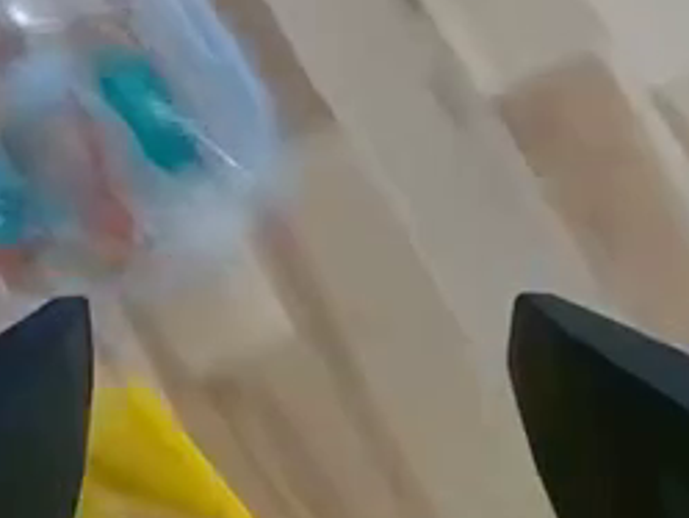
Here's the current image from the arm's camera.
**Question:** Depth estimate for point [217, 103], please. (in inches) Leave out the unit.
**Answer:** 11.1

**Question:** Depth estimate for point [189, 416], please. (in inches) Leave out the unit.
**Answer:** 10.8

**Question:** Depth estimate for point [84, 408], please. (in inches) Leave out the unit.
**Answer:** 3.9

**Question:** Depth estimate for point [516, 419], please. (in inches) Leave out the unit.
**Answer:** 11.0

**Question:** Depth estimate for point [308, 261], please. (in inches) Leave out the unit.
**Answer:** 11.0

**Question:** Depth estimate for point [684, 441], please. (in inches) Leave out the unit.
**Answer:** 3.1

